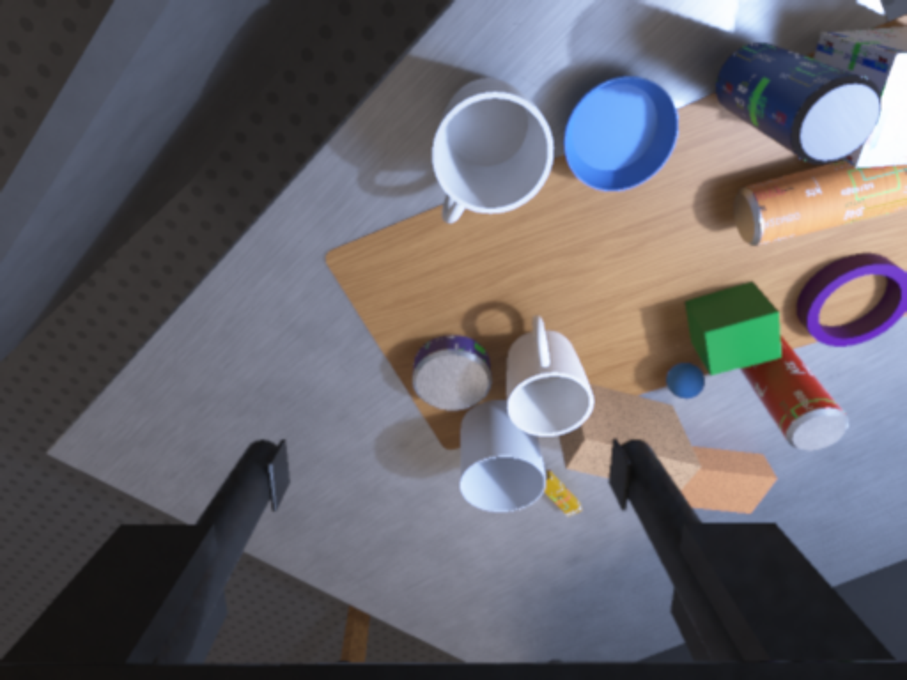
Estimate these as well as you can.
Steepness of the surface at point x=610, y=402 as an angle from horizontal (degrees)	90
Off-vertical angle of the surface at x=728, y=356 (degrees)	90
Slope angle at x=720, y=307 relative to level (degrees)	90
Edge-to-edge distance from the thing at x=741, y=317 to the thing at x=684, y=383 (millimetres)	19
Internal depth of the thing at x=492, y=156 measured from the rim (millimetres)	78
